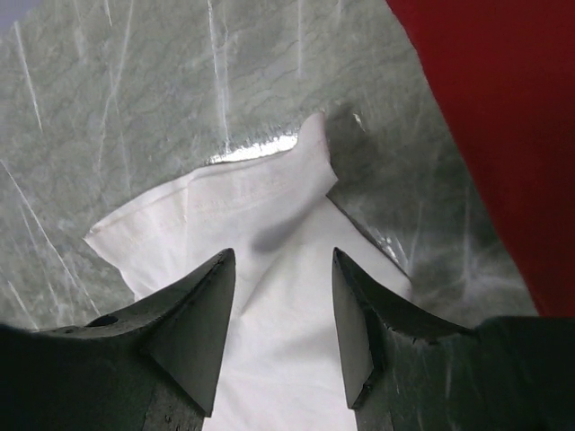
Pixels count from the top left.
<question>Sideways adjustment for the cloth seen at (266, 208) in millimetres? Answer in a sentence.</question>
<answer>The side-to-side move that centers the gripper on the cloth seen at (266, 208) is 9 millimeters left.</answer>
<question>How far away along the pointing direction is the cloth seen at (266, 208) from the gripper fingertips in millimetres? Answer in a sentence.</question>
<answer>The cloth seen at (266, 208) lies ahead of the gripper tips, along the gripper axis, by 33 millimeters.</answer>
